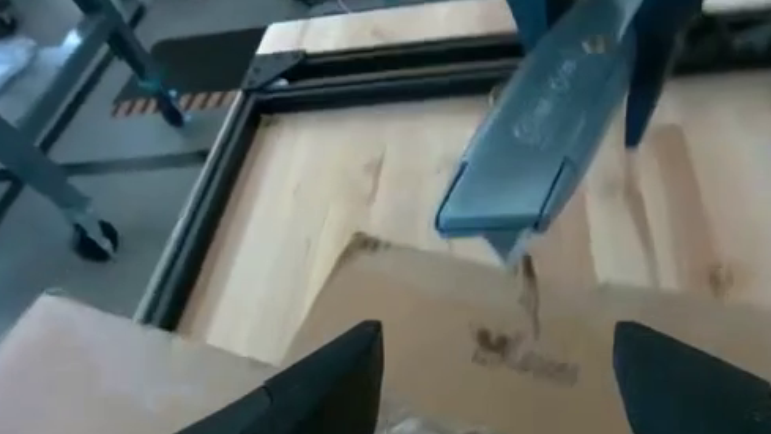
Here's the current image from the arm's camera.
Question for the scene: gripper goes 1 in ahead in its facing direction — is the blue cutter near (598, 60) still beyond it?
Yes.
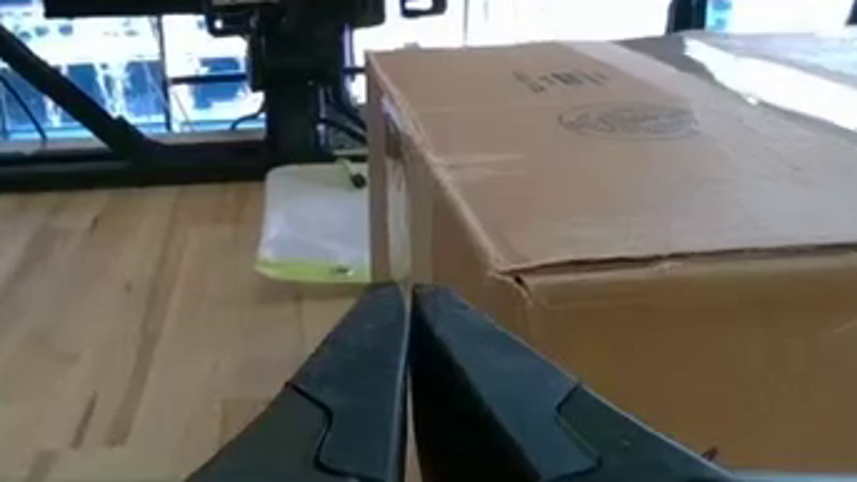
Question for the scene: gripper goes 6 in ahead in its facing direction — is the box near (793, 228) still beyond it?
No.
